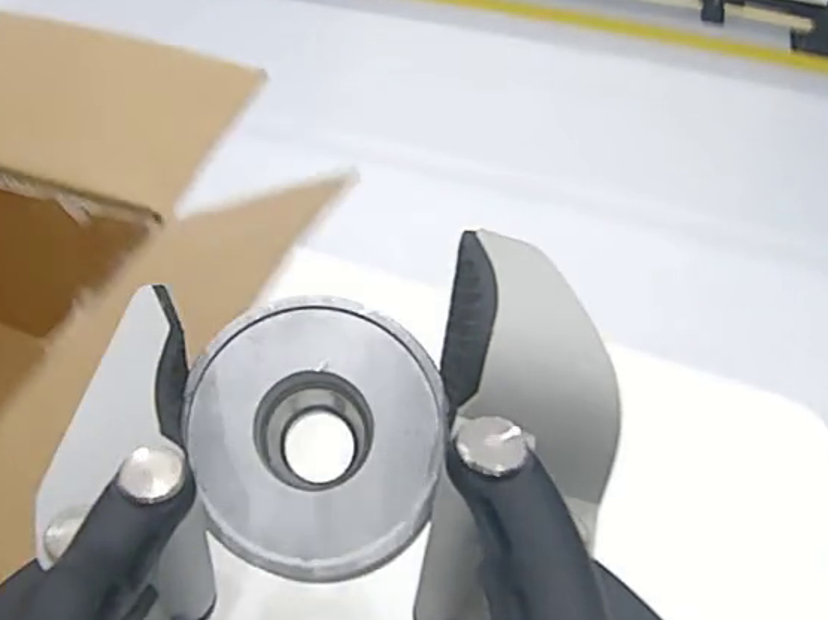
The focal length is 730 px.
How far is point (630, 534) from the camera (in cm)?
40.2
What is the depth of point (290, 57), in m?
2.039
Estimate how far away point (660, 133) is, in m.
1.758
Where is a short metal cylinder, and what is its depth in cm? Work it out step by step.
Location: (242, 428)
Edges: (299, 580), (328, 300)
Apparent size = √((328 − 299)² + (580 − 300)²) = 281 px
True size ≈ 4.2 cm
Depth = focal length × true size / apparent size = 730 × 4.2 / 281 = 10.9 cm
